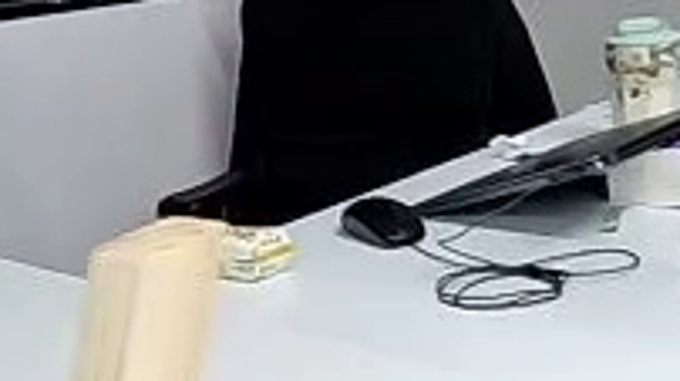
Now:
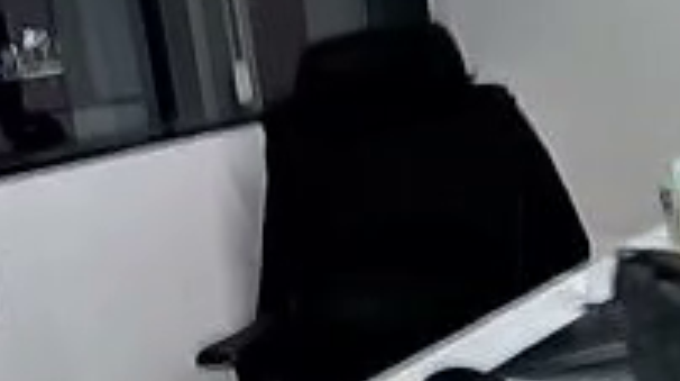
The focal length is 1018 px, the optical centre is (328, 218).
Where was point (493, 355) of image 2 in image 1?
[418, 193]
